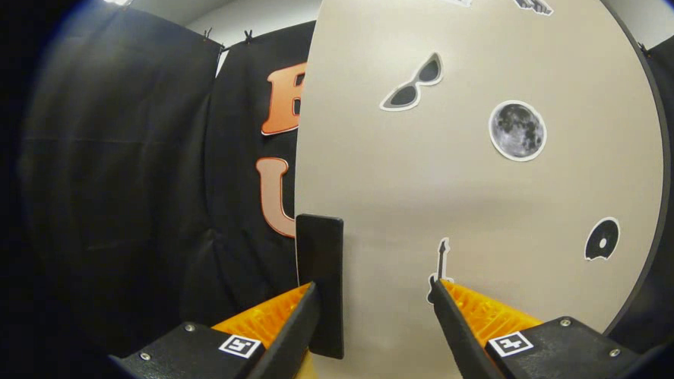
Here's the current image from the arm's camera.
The estimated depth of the spot at pixel (251, 29) from the camera is 39.2 in.
The spot at pixel (283, 150) and the spot at pixel (200, 276) sit about 25.3 in from each other.
The camera sees the spot at pixel (239, 307) at a depth of 33.8 in.
